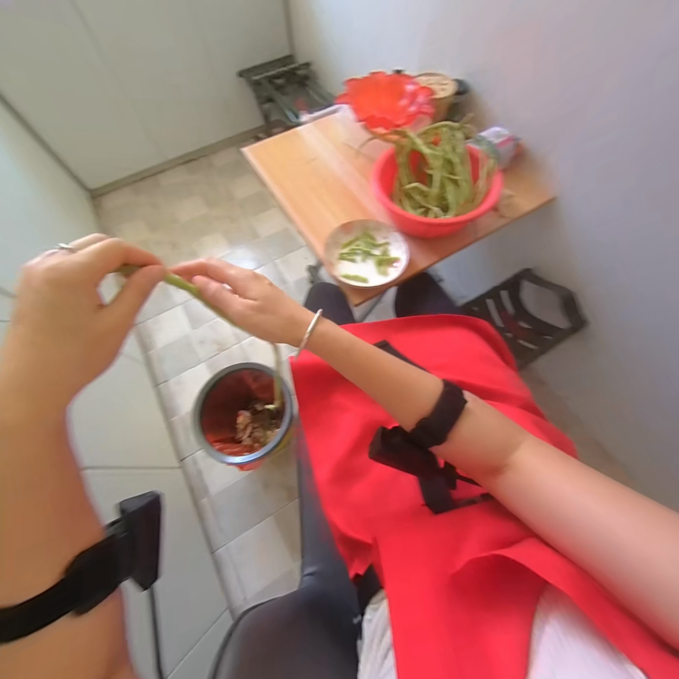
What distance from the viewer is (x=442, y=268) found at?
3.841 feet

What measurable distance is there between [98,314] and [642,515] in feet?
1.19

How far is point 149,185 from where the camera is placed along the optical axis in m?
1.57

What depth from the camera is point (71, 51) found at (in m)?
1.20

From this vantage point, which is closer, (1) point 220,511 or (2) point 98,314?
(2) point 98,314

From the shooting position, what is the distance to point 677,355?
535 mm

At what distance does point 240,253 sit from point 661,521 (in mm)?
1411

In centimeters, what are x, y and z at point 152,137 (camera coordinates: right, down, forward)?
(-96.4, -103.8, 149.6)

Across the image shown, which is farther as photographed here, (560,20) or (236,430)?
(236,430)

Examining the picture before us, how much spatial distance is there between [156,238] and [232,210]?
15.13 inches

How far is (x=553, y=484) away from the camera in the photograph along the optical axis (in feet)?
0.71

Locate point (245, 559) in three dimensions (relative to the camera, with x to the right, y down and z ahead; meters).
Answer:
(-0.279, 0.654, 0.863)

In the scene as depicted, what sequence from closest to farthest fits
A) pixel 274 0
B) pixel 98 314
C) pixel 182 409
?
1. pixel 98 314
2. pixel 182 409
3. pixel 274 0

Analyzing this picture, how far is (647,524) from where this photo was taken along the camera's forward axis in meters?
0.18

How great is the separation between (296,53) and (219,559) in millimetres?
2154

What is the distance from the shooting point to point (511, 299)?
85.6 centimetres

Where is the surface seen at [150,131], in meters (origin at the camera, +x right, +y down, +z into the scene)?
(-0.964, -1.061, 1.480)

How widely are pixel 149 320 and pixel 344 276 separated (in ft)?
3.18

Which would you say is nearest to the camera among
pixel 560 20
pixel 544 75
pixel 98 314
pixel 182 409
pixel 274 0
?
pixel 98 314

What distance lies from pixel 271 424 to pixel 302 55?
5.768ft

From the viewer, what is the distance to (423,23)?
845mm

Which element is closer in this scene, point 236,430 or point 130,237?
point 236,430

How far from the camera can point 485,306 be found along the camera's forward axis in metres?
0.83
